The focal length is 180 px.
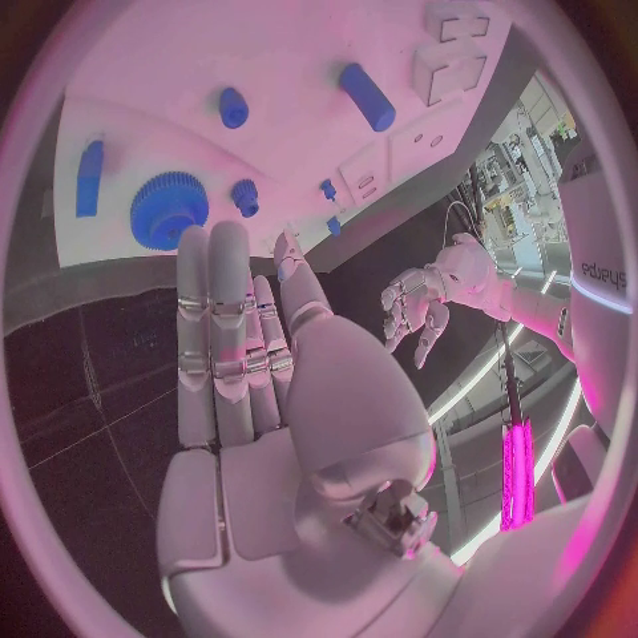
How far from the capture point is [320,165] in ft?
0.521

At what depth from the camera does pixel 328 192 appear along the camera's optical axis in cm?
19.1

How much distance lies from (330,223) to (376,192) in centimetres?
9.2

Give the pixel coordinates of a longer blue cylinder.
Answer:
(366,97)

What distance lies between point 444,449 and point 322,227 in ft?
8.771

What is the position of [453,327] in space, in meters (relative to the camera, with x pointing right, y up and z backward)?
(0.993, -0.052, -1.039)

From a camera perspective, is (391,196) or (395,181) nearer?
(395,181)

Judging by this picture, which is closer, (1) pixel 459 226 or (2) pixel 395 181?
(2) pixel 395 181

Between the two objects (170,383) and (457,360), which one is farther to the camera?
(457,360)

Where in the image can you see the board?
(200,121)

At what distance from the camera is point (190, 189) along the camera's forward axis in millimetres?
91

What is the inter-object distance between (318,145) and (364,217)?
276 mm

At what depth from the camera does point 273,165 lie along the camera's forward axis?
0.394 ft

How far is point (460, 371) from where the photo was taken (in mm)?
1103

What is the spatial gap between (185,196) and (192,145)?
0.028 meters

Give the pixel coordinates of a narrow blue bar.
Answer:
[91, 177]

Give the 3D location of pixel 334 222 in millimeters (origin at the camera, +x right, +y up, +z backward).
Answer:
(35, 132, -289)

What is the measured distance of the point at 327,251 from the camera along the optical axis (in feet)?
1.575

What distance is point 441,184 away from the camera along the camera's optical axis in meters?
0.376

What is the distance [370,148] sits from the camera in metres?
0.158

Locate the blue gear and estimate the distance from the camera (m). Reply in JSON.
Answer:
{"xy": [169, 209], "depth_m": 0.085}

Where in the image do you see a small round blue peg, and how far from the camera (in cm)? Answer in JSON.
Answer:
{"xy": [243, 196], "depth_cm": 12.8}
